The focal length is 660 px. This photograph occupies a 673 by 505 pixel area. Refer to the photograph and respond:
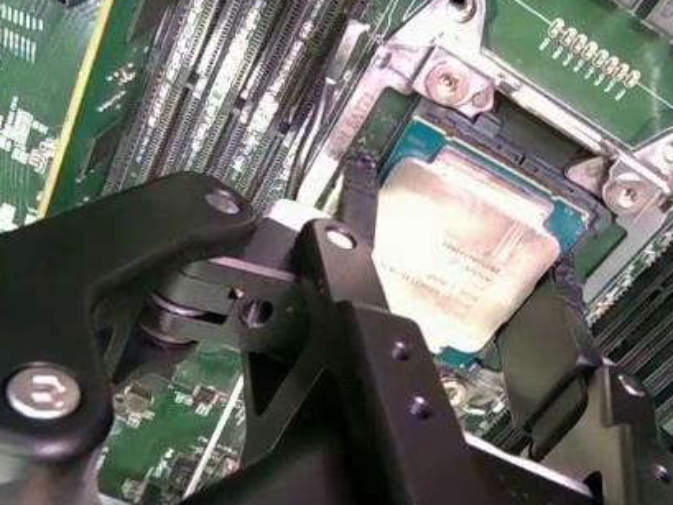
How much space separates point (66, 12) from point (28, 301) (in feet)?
0.29

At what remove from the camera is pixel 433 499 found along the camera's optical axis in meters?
0.06

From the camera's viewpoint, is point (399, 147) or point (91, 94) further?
point (399, 147)

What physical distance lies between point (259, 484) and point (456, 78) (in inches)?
3.55

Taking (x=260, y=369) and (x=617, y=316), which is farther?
(x=617, y=316)

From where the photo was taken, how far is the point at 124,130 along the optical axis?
0.475ft

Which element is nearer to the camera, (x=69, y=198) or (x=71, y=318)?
(x=71, y=318)

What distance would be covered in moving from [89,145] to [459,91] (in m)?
0.07

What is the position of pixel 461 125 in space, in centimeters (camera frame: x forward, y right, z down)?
(13.6, 2.6, -2.6)

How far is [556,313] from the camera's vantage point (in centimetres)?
13.5

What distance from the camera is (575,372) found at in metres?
0.12

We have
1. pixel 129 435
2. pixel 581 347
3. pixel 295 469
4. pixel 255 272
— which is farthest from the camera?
pixel 129 435

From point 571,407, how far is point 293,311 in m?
0.06

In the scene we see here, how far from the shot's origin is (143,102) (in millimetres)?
144

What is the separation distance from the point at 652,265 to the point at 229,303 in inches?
4.11

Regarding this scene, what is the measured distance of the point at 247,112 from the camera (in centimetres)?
14.2

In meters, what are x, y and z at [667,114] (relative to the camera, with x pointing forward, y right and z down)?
(0.133, 0.070, -0.029)

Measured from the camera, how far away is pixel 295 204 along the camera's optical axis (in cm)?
12.4

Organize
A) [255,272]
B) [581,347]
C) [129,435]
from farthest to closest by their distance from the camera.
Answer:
[129,435] > [581,347] > [255,272]

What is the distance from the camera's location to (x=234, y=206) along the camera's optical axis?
0.352ft

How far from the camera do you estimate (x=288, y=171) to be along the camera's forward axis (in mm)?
149

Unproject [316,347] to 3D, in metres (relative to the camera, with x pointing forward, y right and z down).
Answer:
(0.093, -0.003, 0.014)
